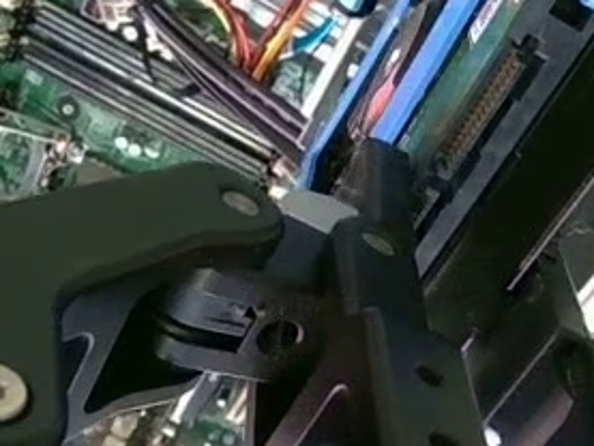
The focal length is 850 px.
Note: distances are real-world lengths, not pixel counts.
Pixel (580, 273) and pixel (215, 249) sit about eighteen centimetres from each other.
Of pixel (71, 243) and pixel (13, 127), the one sitting further away is pixel (13, 127).
The z-distance from the camera to pixel (472, 311) is fourteen centimetres.
The camera is separated from pixel (511, 50) by thirteen centimetres.
